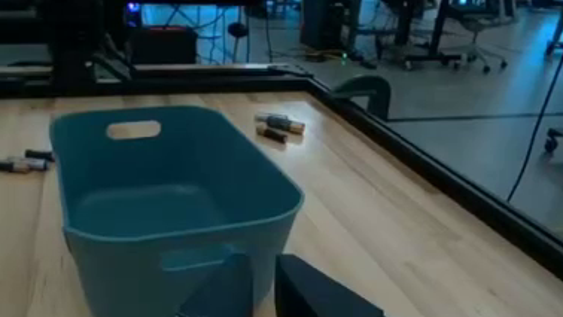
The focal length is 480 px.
Quick one: depth of the spot at pixel (201,298)? (in mm) Roughly is fine. Answer: 80
the depth at the spot at pixel (359,192)? (in mm) Roughly is fine. Answer: 494
What's the camera's distance to the spot at pixel (469,115)? (in mm) Roughly is fine. Answer: 3641
The spot at pixel (274,30) or the spot at pixel (560,109), which one's closer? Answer: spot at pixel (560,109)
